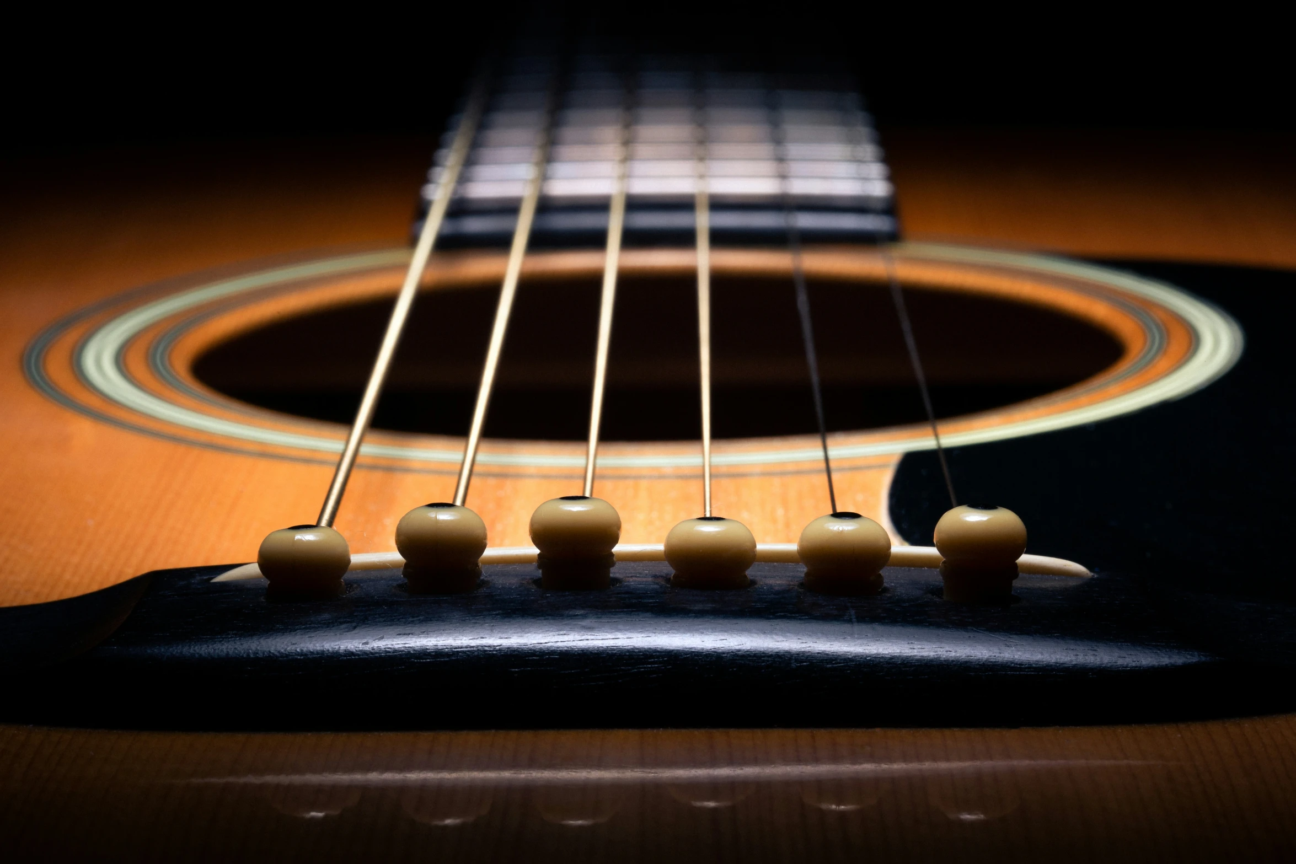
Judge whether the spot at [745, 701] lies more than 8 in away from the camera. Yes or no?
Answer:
no
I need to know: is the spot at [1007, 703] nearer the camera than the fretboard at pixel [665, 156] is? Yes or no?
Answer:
yes
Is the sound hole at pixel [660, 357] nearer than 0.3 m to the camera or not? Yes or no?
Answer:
yes
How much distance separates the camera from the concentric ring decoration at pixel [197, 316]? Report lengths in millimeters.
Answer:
approximately 196 mm
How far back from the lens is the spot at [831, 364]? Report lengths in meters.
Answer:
approximately 0.220 m
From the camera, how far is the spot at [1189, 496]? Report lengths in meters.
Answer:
approximately 0.142 m
